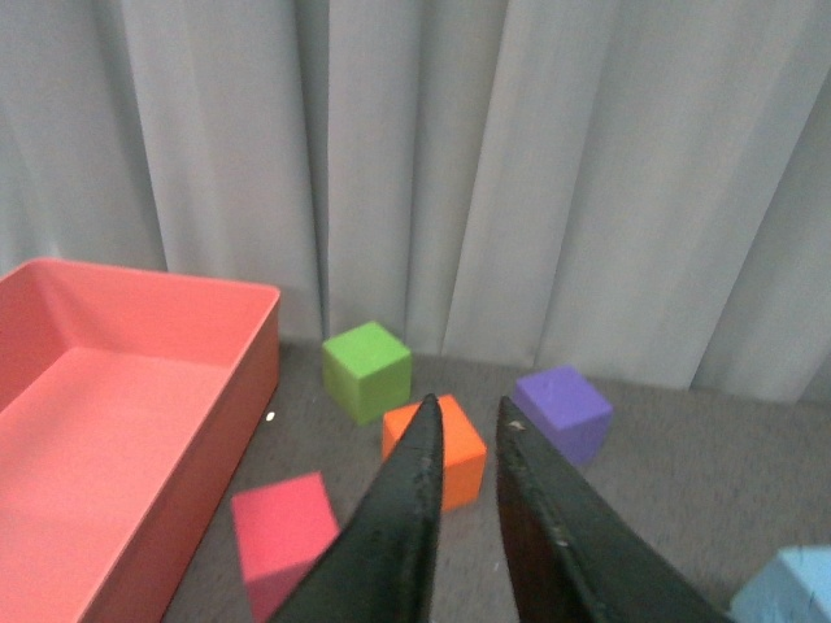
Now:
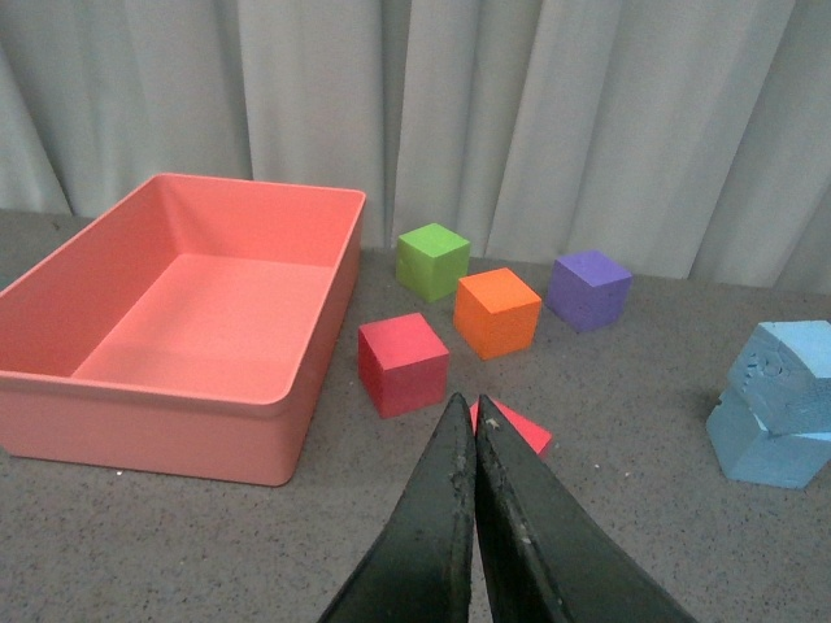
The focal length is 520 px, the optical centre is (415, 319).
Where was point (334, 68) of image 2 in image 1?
[245, 136]
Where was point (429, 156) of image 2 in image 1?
[366, 241]
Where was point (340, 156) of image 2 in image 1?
[262, 237]
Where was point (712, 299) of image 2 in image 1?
[719, 420]
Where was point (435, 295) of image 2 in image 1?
[366, 417]
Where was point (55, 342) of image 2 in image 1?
out of view
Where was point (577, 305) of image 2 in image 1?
hidden
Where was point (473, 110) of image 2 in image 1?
[419, 188]
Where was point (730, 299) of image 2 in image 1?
[742, 420]
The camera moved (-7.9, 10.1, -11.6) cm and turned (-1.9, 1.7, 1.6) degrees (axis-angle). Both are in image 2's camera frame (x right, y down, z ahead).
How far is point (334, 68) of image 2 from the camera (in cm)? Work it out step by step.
Match in image 1: (245, 136)
Lens distortion: small
Without the rotation = (245, 136) rotated by (1.9, -1.7, -1.6) degrees = (220, 120)
Parallax in x = 220 - 334 = -114 px
Pixels from centre = 220 - 415 = -195 px
Depth = (focal length * move right - pixels from centre * move ahead) / parallax = (520 * (-7.9) - (-195) * (-11.6)) / (-114) = (-4108 - 2262) / (-114) = -6370 / (-114) = 55.9 cm
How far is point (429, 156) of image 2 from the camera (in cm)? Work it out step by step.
Match in image 1: (366, 241)
Lens distortion: small
Without the rotation = (366, 241) rotated by (1.9, -1.7, -1.6) degrees = (348, 225)
Parallax in x = 348 - 429 = -81 px
Pixels from centre = 348 - 415 = -67 px
Depth = (focal length * move right - pixels from centre * move ahead) / parallax = (520 * (-7.9) - (-67) * (-11.6)) / (-81) = (-4108 - 777.2) / (-81) = -4885.2 / (-81) = 60.3 cm
